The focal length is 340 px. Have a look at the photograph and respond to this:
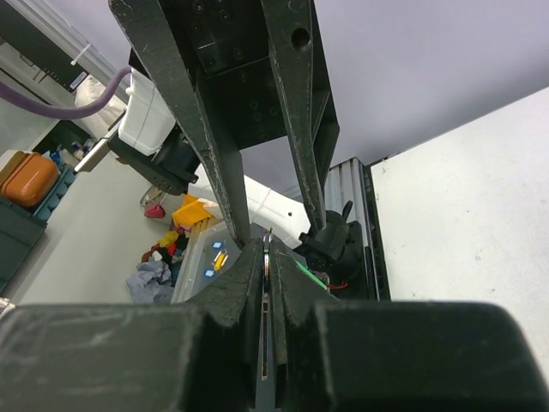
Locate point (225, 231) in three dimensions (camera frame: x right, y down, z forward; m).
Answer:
(-0.135, 0.075, 0.961)

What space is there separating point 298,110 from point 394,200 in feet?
1.816

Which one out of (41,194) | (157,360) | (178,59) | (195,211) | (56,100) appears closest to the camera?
(157,360)

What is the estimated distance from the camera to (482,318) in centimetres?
3.3

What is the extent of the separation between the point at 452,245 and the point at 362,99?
330 mm

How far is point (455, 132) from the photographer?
2.132ft

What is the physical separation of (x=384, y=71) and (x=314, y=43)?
1.736 feet

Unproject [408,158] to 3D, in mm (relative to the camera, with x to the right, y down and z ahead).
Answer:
(279, -95, 689)

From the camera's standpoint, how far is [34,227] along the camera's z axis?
78.02 inches

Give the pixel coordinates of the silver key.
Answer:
(267,284)

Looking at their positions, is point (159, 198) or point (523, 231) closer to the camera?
point (523, 231)

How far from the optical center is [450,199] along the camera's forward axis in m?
0.572

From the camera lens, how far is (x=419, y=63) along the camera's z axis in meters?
0.612

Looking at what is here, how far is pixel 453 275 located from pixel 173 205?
8.265 ft

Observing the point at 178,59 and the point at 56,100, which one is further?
the point at 56,100

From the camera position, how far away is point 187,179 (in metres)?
0.488

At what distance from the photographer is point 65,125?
2.784m

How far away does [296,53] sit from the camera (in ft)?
0.465
